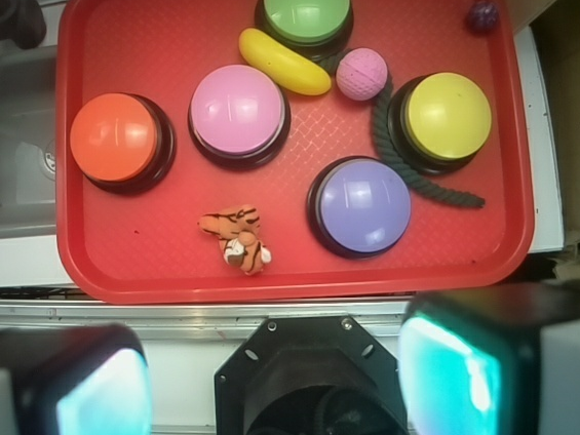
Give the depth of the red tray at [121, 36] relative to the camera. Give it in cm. 30.1
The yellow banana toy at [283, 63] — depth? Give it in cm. 27.6
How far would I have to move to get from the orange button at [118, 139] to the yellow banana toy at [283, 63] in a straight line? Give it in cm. 14.5
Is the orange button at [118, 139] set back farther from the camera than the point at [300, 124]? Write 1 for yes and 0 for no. 0
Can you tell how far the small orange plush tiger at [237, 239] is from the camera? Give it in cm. 26.3
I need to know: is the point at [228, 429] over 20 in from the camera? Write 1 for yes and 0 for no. 0
